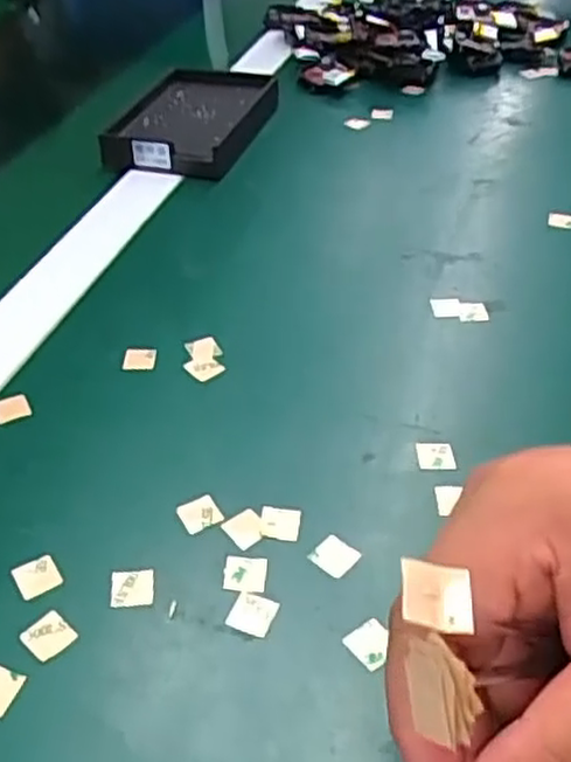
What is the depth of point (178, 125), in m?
0.586
